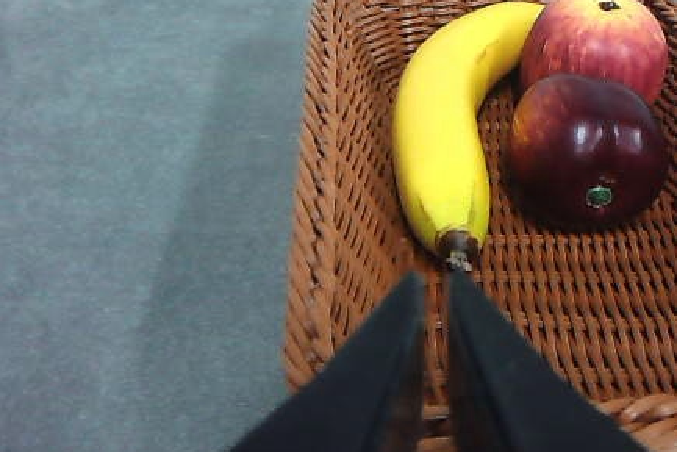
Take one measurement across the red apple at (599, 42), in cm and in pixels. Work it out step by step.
True size ~ 6.6 cm
Opposite edges: (528, 35), (668, 50)
Apparent size = sqrt((668 - 528)**2 + (50 - 35)**2) = 141 px
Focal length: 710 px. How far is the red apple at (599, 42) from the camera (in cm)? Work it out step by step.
Depth = focal length * true size / apparent size = 710 * 6.6 / 141 = 33.2 cm
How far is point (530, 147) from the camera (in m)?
0.285
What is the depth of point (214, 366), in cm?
24.4
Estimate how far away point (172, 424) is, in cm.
22.5
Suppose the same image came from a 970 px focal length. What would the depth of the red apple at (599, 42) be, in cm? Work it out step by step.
Depth = focal length * true size / apparent size = 970 * 6.6 / 141 = 45.4 cm
